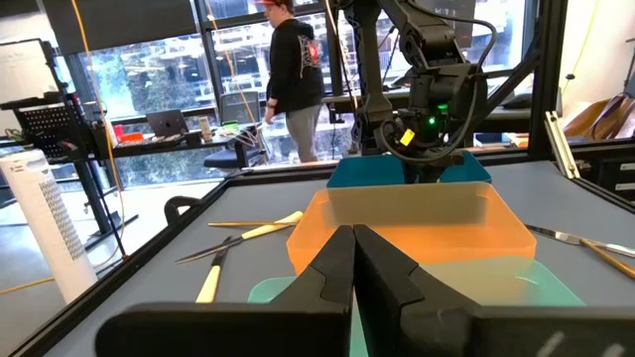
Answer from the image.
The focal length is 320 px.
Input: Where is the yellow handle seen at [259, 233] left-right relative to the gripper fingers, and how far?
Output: 0.113 metres left
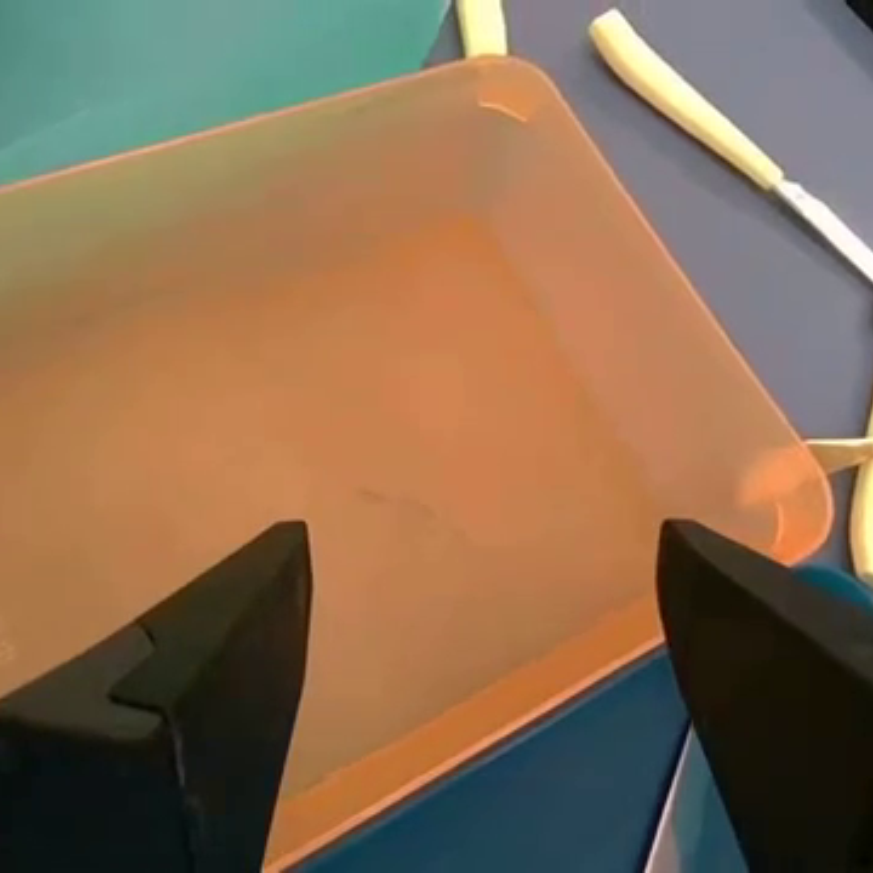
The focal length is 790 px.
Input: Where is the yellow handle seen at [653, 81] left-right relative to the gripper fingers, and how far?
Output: 0.092 metres right
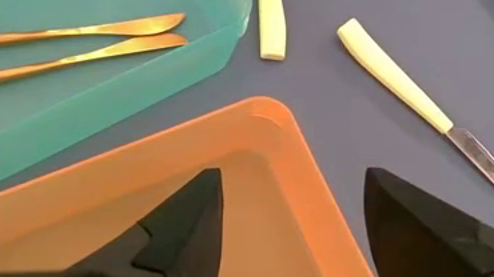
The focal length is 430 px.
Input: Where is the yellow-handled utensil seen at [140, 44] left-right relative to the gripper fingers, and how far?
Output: 0.093 metres left
